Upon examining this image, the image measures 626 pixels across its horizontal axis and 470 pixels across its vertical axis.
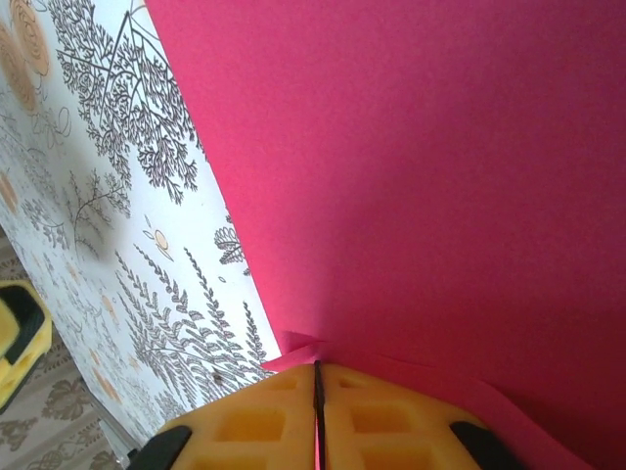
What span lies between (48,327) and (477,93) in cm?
15.7

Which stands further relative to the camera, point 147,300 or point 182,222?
point 147,300

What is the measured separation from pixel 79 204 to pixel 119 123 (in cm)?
8.6

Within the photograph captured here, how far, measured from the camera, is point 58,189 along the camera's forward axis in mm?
197

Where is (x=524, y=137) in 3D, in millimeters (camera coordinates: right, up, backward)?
(24, 11, -44)

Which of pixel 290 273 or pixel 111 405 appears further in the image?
pixel 111 405

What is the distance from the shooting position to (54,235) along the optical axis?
0.825 feet

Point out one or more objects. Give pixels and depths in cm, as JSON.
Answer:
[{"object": "pink paper", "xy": [411, 176], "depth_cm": 5.5}]

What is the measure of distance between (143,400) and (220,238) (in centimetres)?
23.1

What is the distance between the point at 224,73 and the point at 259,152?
16 mm

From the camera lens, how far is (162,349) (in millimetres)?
182

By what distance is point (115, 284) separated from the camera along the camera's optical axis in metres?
0.194

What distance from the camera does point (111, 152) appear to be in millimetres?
129

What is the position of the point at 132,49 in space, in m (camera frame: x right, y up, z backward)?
(-0.046, 0.046, -0.094)

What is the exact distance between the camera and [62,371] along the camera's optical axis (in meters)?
0.567

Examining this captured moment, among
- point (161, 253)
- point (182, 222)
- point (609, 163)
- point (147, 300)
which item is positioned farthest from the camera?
point (147, 300)

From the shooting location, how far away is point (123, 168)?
0.127 metres

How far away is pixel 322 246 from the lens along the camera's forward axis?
0.074 meters
